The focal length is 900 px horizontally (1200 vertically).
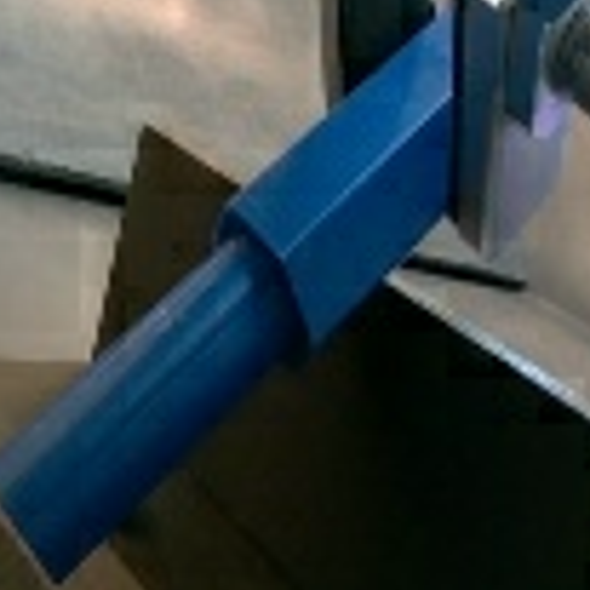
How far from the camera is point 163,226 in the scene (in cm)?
18.4

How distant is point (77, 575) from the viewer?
0.131 metres

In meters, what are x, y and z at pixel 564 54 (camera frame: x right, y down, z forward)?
(0.036, -0.024, 0.116)

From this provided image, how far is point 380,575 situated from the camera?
139 millimetres

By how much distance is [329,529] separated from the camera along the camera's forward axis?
0.147 meters

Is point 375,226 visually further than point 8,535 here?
Yes

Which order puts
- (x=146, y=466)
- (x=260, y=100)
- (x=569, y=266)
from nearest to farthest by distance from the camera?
1. (x=146, y=466)
2. (x=260, y=100)
3. (x=569, y=266)

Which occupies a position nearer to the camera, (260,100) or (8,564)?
(8,564)

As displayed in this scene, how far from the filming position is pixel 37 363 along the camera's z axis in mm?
189

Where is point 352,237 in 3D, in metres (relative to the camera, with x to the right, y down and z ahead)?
(0.008, -0.006, 0.129)

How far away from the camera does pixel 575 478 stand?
0.117 metres

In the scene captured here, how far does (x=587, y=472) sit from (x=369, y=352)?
4.0cm

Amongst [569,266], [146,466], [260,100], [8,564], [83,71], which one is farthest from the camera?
[569,266]

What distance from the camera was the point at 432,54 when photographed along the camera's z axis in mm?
141

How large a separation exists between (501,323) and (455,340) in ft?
1.153

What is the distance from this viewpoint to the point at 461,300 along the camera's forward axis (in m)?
0.485

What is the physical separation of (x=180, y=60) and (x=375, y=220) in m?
0.302

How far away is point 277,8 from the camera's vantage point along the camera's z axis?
48.8 cm

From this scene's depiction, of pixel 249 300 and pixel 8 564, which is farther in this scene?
pixel 249 300

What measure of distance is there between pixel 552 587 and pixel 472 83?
5.4 cm

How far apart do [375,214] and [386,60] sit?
30 millimetres

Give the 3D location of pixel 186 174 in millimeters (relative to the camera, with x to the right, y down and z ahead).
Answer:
(-21, -18, 180)
